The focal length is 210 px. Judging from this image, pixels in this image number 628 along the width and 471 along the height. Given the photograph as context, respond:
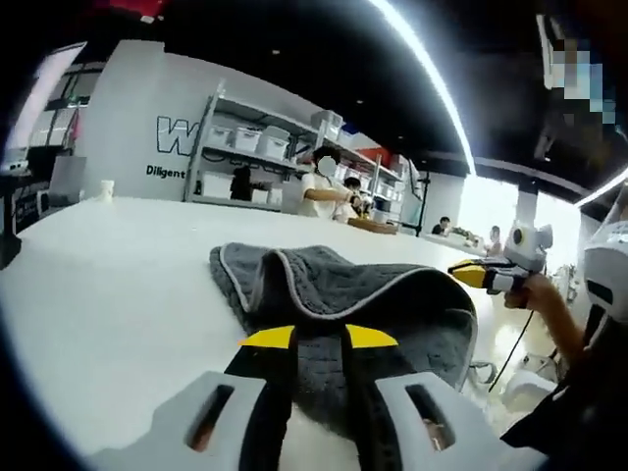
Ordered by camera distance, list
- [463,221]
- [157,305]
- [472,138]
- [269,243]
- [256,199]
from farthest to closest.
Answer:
[463,221], [472,138], [256,199], [269,243], [157,305]

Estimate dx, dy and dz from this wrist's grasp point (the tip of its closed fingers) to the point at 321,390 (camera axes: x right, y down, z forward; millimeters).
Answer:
(5, 51, -15)

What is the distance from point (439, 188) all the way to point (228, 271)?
6061 millimetres

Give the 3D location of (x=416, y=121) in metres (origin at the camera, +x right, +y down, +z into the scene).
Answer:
(1.859, -2.153, 3.179)

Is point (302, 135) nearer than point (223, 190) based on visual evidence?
No

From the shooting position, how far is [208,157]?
7.558 feet

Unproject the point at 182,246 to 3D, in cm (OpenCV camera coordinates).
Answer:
(-25.0, 2.1, 32.4)

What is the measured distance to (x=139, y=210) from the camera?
0.496m

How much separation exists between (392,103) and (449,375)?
147.70 inches

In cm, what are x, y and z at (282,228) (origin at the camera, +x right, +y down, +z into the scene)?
(-13.6, -2.8, 78.1)

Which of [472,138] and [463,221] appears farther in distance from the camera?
[463,221]

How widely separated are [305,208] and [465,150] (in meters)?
3.742

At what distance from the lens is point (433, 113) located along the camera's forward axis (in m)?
2.732

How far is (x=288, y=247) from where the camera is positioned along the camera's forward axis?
51.2 centimetres

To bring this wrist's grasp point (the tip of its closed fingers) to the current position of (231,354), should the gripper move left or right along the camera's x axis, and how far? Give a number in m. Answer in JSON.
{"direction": "left", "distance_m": 0.066}

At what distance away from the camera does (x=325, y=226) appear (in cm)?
114.9

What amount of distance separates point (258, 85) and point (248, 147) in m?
1.321

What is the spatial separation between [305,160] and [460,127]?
263.6 cm

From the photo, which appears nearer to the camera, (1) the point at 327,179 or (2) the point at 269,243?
(2) the point at 269,243

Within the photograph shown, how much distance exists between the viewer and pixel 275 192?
275.0 centimetres

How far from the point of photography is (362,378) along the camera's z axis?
0.195ft

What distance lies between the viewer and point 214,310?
186mm

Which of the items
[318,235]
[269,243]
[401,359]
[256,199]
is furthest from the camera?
[256,199]

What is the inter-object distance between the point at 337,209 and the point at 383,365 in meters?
1.741

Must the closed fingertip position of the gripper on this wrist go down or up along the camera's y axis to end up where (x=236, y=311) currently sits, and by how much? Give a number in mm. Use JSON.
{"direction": "down", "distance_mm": 24}

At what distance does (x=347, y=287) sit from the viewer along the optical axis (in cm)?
20.5

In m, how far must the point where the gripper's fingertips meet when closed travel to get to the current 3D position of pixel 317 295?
0.065
